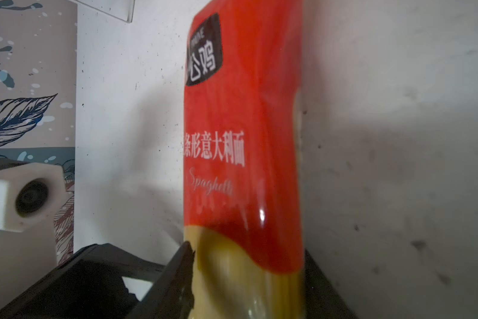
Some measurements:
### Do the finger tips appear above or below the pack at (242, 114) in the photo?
The finger tips appear below the pack at (242, 114) in the photo.

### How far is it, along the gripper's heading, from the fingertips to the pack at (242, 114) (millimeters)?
9 mm ahead.

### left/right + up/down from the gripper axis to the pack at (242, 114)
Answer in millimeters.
The gripper should go 1 mm to the right and 60 mm up.

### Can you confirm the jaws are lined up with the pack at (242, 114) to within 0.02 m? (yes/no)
no

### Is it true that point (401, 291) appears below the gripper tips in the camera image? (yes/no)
Yes.

